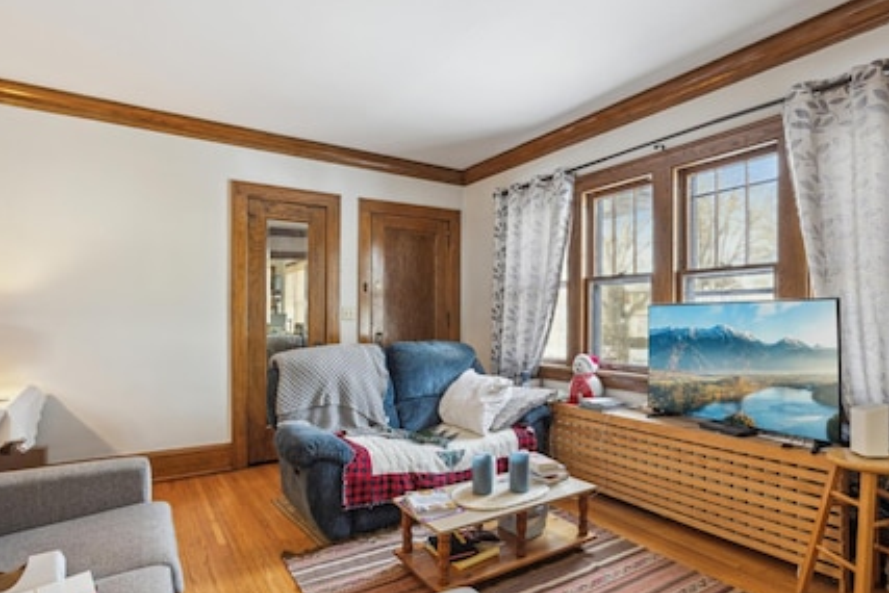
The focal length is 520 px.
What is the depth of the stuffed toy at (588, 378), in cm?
353.7
